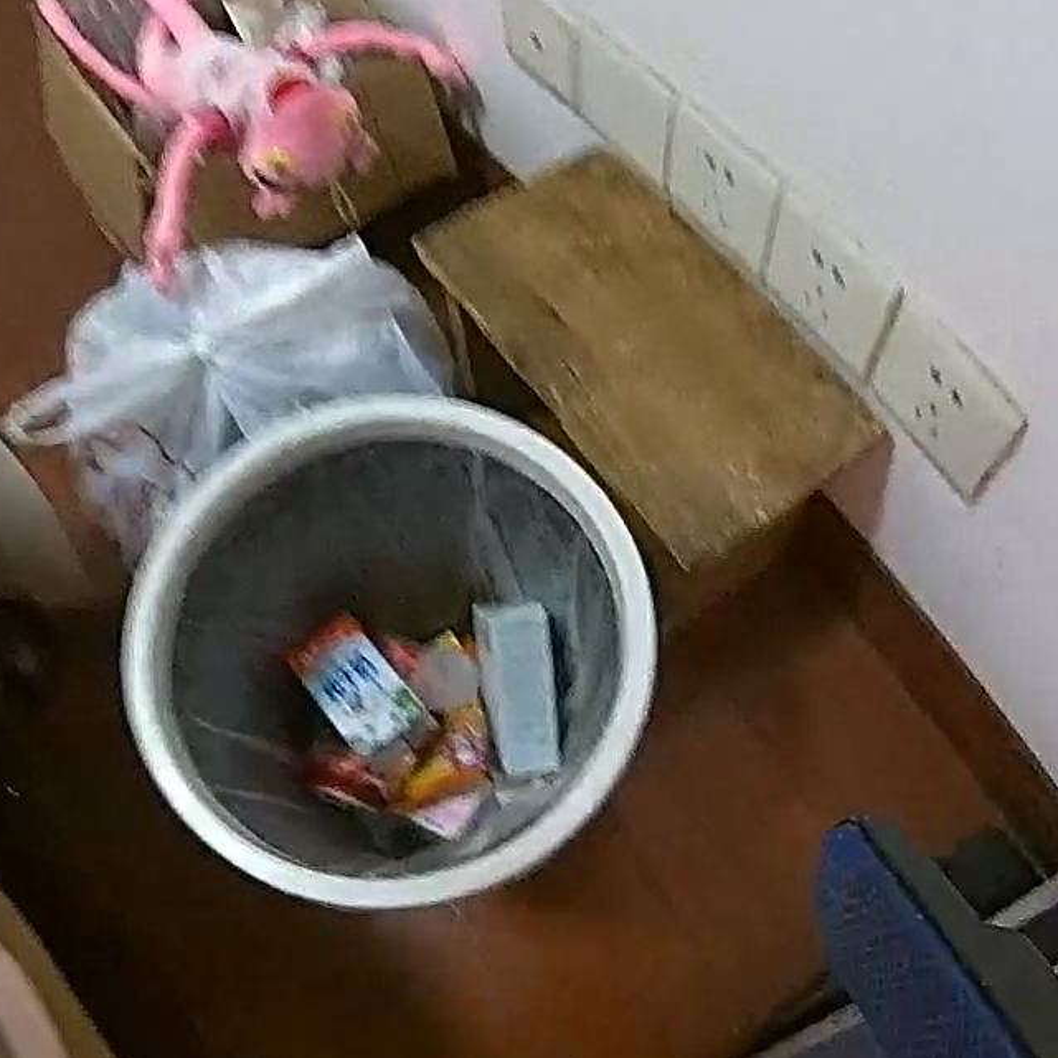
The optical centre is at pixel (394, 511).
(1) What is the camera-relative position of the pink plush toy, in cm, with the axes x right, y down, z forward?
Solution: [-7.5, -29.0, 66.3]
